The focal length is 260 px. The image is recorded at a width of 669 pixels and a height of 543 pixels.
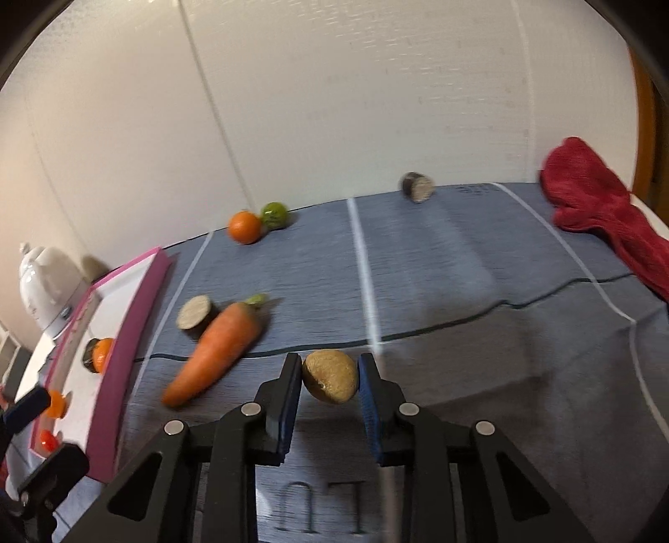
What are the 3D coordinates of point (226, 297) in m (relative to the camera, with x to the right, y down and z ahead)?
(-0.094, 0.004, 0.220)

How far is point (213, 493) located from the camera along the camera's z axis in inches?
1.67

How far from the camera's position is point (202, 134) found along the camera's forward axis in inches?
9.34

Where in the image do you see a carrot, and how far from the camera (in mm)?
[213,351], 149 mm

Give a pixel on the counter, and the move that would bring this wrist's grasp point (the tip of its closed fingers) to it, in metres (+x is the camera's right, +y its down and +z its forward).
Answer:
[459,270], offset (0.096, -0.053, 0.047)

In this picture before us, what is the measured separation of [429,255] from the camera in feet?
0.65

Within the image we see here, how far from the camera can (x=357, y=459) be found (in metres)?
0.11

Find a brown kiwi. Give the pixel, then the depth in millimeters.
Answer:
(330, 376), 108 millimeters

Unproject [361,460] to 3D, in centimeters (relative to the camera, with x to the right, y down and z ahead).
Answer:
(1.5, 8.2, 10.6)

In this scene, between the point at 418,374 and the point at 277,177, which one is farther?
the point at 277,177

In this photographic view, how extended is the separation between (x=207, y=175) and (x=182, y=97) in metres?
0.11

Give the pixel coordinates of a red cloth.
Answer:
[601, 218]

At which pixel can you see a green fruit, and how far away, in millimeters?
(274, 214), 270 millimeters

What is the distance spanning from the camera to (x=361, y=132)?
24.5 cm

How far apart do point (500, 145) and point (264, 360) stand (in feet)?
1.17

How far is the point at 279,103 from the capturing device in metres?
0.22

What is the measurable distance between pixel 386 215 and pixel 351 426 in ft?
0.68

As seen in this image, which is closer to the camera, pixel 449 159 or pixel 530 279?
pixel 530 279

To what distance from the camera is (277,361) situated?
0.525ft

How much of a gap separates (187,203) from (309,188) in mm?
173

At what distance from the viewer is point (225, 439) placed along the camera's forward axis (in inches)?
2.44

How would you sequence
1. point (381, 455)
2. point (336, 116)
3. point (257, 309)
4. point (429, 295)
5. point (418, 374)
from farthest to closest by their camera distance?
point (336, 116), point (257, 309), point (429, 295), point (418, 374), point (381, 455)
